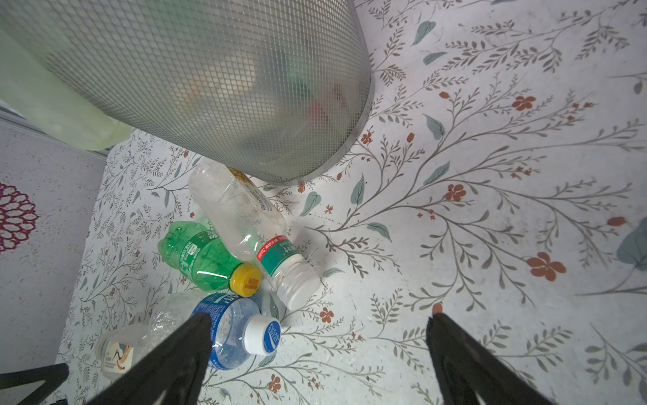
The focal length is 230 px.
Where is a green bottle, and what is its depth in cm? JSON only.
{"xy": [192, 249], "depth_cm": 26.3}
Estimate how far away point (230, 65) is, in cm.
14.3
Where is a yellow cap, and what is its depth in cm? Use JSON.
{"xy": [246, 277], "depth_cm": 23.8}
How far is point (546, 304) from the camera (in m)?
0.157
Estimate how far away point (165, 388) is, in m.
0.069
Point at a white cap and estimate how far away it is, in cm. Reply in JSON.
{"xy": [261, 336], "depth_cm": 20.6}
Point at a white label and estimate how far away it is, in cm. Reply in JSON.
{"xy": [120, 353], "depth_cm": 27.5}
